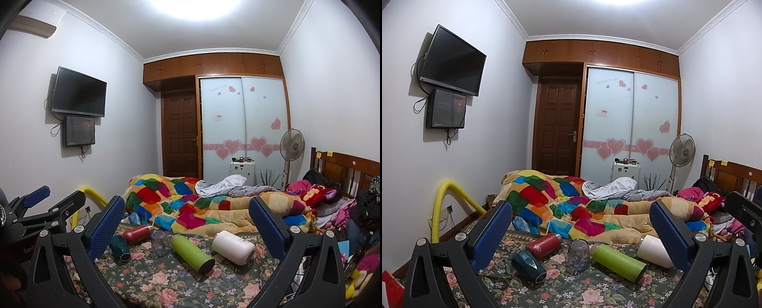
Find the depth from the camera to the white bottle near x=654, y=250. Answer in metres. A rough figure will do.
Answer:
0.4 m.
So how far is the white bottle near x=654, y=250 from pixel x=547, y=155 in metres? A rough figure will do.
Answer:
2.7 m.
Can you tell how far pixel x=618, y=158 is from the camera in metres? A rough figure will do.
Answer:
2.3 m.
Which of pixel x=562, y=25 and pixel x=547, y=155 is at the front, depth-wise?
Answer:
Pixel x=562, y=25.
